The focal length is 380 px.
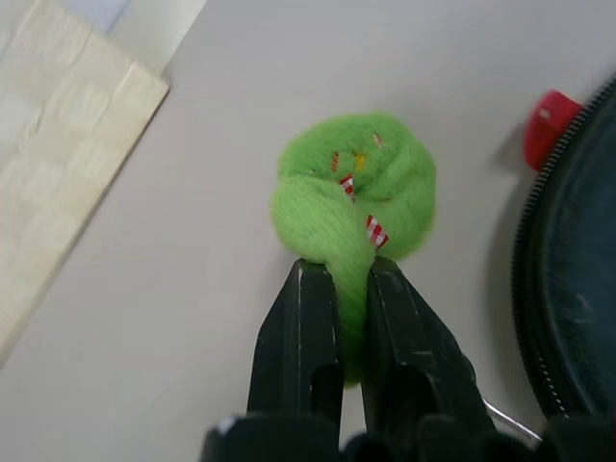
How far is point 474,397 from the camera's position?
0.062m

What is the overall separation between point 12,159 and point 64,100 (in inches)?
2.38

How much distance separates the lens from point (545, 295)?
0.115 m

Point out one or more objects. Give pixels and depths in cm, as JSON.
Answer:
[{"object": "green woolly ball", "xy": [356, 188], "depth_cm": 10.4}]

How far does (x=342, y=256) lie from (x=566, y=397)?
81 mm

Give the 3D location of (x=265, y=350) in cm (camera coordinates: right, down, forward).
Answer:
(-0.8, 2.1, 6.6)

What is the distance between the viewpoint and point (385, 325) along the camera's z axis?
6.8 centimetres

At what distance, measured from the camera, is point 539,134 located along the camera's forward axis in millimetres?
134

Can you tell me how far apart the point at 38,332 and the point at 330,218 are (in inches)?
15.08

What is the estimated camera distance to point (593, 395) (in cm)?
10.5

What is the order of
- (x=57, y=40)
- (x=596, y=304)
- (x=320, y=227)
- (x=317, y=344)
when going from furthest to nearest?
(x=57, y=40) > (x=596, y=304) > (x=320, y=227) > (x=317, y=344)

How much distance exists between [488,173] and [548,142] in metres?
0.028

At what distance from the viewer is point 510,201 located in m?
0.148

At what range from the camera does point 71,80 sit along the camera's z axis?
0.972 ft

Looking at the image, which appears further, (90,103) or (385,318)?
(90,103)

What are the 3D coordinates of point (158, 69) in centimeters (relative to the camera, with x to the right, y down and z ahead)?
(-14.4, -15.6, 35.7)

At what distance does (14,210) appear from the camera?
0.305 meters

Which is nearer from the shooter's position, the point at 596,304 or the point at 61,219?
the point at 596,304
